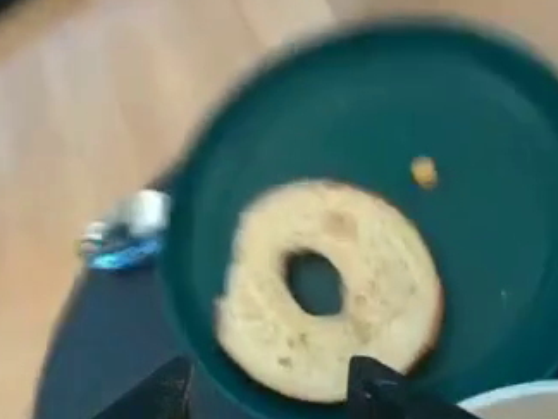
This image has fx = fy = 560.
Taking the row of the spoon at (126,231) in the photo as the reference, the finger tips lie below it.
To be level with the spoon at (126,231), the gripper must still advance 208 mm.
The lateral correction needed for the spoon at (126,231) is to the left.
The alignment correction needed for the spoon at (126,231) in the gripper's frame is 62 mm to the left and 27 mm down.
